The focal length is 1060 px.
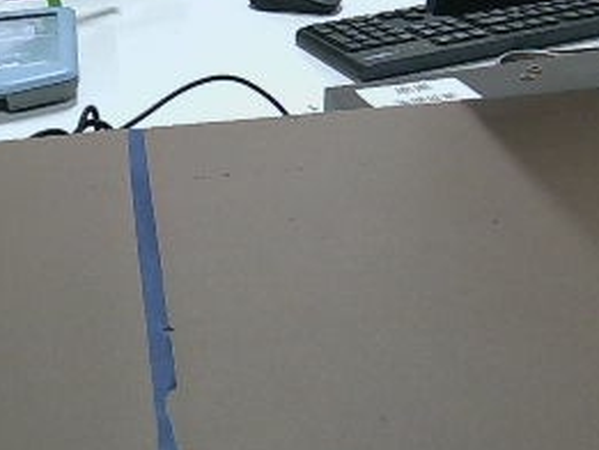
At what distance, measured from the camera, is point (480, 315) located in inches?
18.80

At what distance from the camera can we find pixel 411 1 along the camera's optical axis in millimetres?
1213

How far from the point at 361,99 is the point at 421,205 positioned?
23.1cm

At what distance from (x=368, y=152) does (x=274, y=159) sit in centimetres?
5.5

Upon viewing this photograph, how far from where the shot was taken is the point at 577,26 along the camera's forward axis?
3.599ft

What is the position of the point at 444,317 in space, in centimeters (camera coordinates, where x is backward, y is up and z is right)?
(-47.5, -4.0, 6.1)

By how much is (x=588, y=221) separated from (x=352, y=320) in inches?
5.94

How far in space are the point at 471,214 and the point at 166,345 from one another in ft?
0.61

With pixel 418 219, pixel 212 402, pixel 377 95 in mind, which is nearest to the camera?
pixel 212 402

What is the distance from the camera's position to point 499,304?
487 millimetres

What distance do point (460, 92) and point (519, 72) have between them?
6.8 cm

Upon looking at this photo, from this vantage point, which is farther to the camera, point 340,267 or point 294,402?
point 340,267

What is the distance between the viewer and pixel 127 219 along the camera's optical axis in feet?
1.82

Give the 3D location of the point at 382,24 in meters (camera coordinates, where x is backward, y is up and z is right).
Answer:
(-1.105, 0.206, 0.083)

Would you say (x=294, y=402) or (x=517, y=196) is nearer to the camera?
(x=294, y=402)

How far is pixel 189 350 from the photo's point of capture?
1.478ft

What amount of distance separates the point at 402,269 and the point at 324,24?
64.7cm

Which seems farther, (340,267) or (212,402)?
(340,267)

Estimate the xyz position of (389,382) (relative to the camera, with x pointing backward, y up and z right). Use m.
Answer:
(-0.434, -0.062, 0.035)

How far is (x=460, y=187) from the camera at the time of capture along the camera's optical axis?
0.59 meters

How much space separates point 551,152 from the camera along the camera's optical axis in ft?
2.05

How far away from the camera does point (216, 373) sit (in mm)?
436

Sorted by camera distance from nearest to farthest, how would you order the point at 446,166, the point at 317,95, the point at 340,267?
the point at 340,267
the point at 446,166
the point at 317,95
